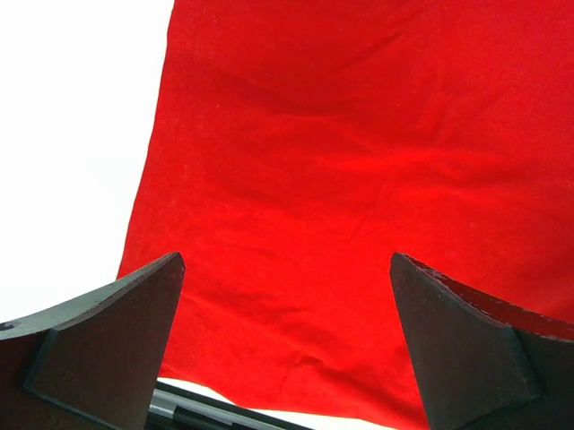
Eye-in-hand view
Of the spot at <91, 106> and the spot at <518, 364>, nearest the camera position is the spot at <518, 364>.
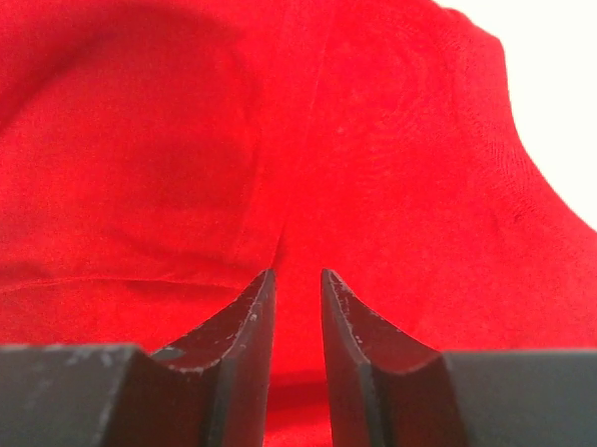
Of the spot at <221, 79> and the spot at <531, 173>, nearest the camera position is the spot at <221, 79>.
